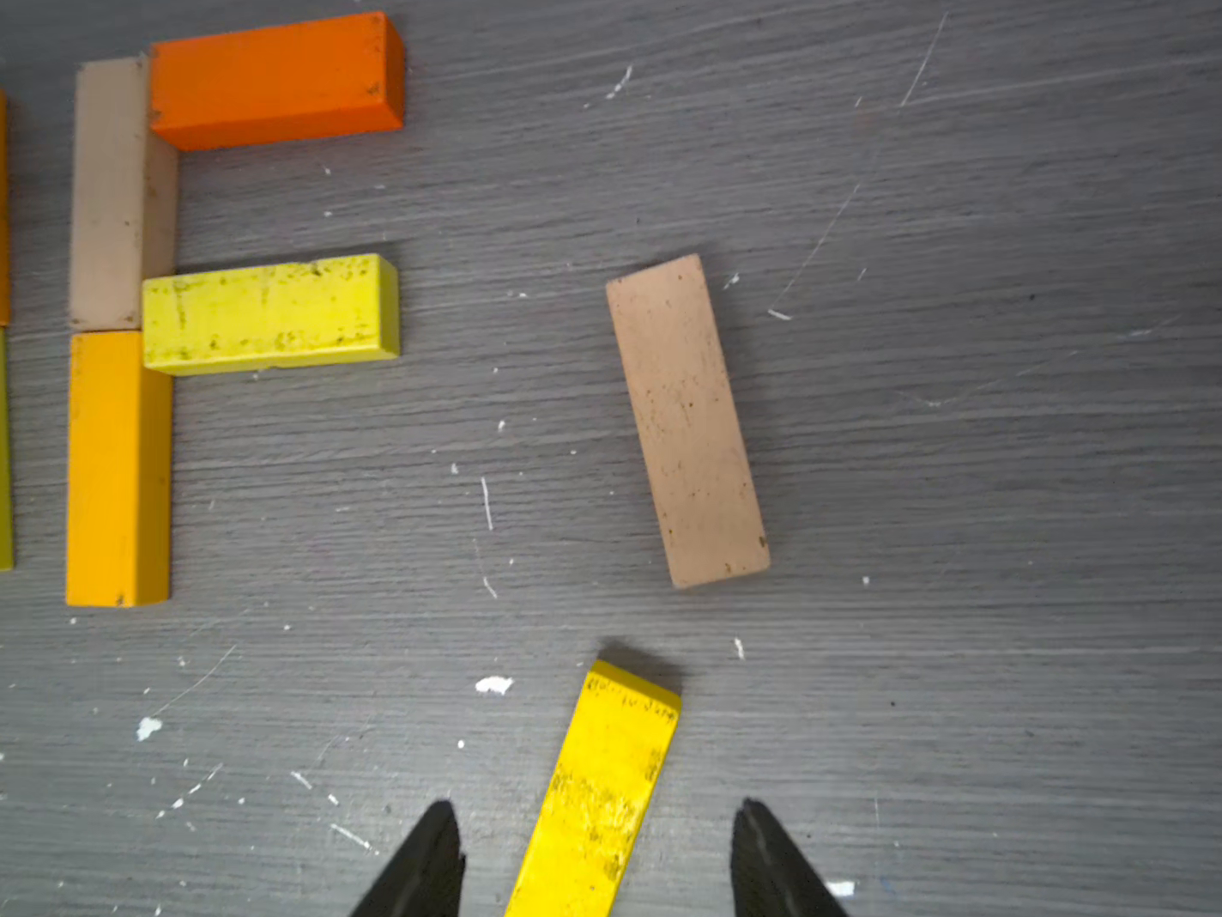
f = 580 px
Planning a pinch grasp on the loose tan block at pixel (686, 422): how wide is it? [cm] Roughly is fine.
Roughly 3 centimeters.

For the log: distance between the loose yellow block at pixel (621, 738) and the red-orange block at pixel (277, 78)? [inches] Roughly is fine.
They're about 9 inches apart.

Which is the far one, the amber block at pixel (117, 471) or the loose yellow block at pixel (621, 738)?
That's the amber block.

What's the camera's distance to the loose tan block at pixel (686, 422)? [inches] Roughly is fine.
The loose tan block at pixel (686, 422) sits about 7 inches away.

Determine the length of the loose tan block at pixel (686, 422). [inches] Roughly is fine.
I make the loose tan block at pixel (686, 422) about 4 inches.

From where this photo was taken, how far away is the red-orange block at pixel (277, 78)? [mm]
Around 198 millimeters.

